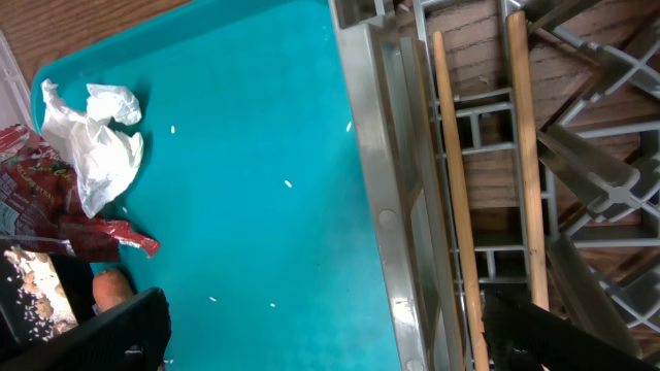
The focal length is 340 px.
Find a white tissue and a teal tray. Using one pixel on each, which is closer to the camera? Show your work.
White tissue: pixel (101, 153), depth: about 24.1 cm
Teal tray: pixel (228, 66), depth: about 21.4 cm
Comparison: 21.4 < 24.1
Answer: teal tray
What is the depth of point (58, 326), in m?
0.39
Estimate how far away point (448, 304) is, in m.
0.15
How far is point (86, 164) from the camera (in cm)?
24.5
